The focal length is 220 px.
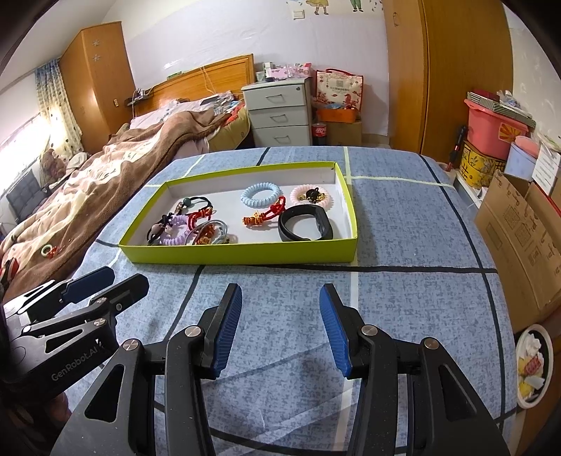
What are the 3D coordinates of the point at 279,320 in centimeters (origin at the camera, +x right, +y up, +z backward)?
(0.1, -6.9, -16.9)

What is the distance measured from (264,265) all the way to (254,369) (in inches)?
4.04

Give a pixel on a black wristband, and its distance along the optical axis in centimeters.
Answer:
(304, 222), 24.6 centimeters

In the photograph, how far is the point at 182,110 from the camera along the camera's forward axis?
1.367 meters

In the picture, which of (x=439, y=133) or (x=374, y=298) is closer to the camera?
(x=374, y=298)

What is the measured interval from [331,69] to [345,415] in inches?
69.94

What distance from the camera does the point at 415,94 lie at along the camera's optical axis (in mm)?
732

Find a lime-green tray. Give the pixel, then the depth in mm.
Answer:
(238, 255), 202 mm

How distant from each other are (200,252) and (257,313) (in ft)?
0.268

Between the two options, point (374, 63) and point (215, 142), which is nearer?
point (215, 142)

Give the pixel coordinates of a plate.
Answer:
(533, 365)

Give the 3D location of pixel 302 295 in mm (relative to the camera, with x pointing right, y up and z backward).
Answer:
(20, -52, -182)

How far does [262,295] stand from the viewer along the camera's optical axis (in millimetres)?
187

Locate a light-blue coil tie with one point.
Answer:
(261,194)

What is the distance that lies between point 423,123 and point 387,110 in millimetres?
807

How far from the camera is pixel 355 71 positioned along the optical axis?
1.219 metres

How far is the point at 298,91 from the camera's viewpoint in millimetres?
1073

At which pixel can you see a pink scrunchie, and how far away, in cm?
[311, 196], 26.1 cm

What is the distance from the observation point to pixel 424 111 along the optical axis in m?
0.697

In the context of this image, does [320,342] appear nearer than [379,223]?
Yes

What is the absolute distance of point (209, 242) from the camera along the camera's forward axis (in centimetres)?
23.7

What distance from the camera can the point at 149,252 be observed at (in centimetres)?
21.4
